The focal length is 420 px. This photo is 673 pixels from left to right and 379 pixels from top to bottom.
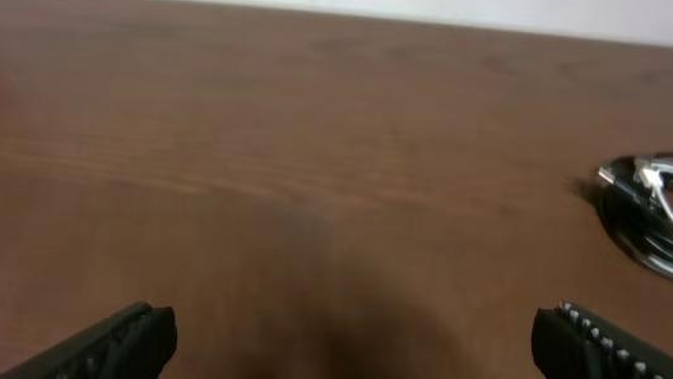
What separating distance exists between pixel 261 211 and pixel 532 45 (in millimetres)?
438

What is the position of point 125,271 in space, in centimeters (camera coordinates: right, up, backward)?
(-13.1, -5.1, -26.4)

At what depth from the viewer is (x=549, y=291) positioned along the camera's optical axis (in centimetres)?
26.7

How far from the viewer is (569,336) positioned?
8.8cm

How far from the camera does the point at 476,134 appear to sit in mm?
385

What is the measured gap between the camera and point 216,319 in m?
0.244

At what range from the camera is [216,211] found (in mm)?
302

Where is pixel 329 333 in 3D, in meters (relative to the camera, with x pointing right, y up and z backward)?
(-0.004, -0.083, -0.241)

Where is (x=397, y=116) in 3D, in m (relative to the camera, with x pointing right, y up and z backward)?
(0.059, 0.070, -0.398)

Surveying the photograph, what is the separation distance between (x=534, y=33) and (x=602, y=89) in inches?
5.63

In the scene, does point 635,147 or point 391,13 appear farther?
point 391,13

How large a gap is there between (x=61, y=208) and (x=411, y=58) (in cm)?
37.5

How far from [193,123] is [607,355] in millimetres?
357

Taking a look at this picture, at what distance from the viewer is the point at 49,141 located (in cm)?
34.7

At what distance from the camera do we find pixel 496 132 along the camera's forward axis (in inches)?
15.27

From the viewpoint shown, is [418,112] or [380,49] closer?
[418,112]

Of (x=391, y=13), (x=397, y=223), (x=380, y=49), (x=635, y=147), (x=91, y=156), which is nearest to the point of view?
(x=397, y=223)

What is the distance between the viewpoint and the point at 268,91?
41.6 cm

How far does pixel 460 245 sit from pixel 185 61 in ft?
1.127

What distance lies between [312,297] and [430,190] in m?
0.132

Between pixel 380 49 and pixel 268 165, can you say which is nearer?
pixel 268 165

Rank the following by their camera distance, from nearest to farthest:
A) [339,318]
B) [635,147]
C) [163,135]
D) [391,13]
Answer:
[339,318] < [163,135] < [635,147] < [391,13]

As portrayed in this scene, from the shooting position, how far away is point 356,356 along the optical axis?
23.2cm
